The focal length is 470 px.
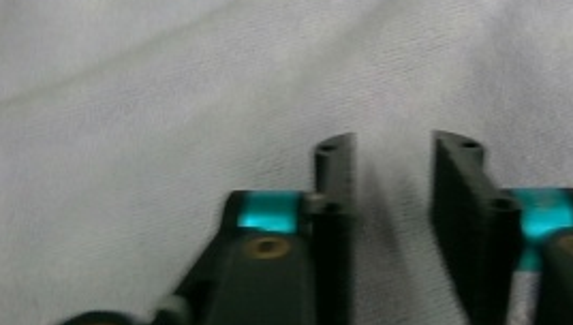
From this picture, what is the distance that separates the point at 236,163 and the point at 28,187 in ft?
0.244

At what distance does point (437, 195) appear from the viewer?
106mm

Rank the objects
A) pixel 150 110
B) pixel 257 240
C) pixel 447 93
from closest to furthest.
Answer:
pixel 257 240 < pixel 447 93 < pixel 150 110

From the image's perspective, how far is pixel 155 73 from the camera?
0.577 ft

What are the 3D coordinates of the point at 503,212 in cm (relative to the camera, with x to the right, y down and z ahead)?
(3.6, 0.8, 7.3)

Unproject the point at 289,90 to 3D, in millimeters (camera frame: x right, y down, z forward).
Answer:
(2, -25, 164)

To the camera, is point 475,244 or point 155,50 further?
point 155,50

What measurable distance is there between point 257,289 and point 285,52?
121mm

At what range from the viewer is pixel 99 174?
0.564 feet

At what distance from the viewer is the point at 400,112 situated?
15.2 centimetres

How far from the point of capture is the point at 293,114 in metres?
0.160

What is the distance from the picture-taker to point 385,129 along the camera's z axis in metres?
0.150

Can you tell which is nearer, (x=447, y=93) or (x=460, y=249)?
(x=460, y=249)

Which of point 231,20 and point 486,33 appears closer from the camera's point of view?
point 486,33

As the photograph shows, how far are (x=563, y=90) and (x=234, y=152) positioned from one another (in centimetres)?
11.0

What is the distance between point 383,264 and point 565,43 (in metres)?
0.093

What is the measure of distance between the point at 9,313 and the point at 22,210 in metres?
0.035

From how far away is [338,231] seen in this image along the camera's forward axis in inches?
3.07

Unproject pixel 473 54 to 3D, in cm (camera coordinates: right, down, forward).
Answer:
(6.4, -3.7, 15.1)

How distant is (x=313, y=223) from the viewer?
79 mm

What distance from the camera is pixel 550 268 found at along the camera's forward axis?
0.064 meters

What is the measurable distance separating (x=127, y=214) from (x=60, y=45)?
0.077 meters

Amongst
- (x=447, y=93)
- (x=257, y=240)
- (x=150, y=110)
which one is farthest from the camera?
(x=150, y=110)
